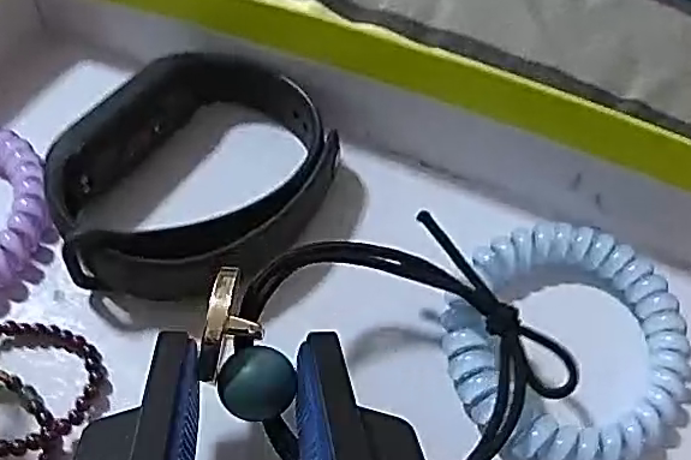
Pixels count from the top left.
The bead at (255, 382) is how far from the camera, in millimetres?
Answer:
about 115 millimetres
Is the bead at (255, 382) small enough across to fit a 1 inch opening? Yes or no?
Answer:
yes
